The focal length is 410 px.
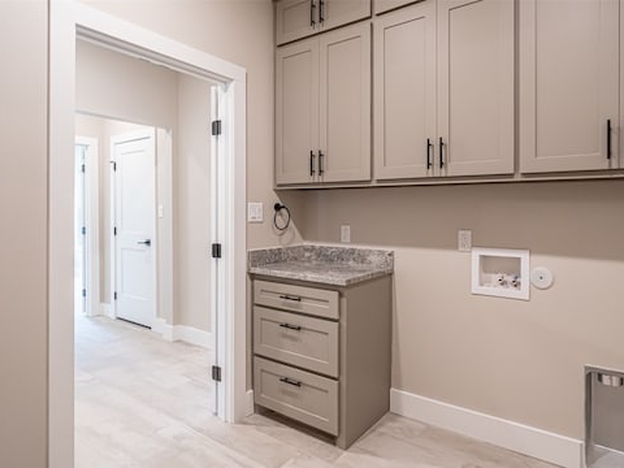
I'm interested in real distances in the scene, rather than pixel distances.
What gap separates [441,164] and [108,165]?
4.33 meters

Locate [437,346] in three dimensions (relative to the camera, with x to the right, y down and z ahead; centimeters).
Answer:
(77, 68, 243)

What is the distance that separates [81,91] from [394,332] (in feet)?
10.6

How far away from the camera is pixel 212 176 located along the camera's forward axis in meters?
2.62

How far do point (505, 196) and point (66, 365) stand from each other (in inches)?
88.8

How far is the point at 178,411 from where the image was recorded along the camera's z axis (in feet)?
8.80

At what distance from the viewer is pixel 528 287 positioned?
6.89ft

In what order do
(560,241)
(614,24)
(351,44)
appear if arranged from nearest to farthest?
(614,24)
(560,241)
(351,44)

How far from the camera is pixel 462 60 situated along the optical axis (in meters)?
1.99

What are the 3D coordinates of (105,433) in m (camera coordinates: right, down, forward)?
(-1.18, 1.15, 2.43)

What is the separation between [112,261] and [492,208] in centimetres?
442

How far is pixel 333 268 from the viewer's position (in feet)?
8.43

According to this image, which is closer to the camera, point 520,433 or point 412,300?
point 520,433

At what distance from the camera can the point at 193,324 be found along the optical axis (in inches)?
163

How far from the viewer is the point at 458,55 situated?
200cm

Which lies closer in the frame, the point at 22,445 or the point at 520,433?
the point at 22,445

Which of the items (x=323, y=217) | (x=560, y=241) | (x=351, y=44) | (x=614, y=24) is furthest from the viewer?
(x=323, y=217)

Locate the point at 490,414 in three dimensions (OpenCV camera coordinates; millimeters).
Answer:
(1006, 1010, 2223)

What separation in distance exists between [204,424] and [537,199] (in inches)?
90.6

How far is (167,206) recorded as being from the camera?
13.9ft

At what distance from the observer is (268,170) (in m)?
2.75

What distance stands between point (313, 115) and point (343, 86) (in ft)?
0.86

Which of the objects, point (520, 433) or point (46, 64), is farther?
point (520, 433)
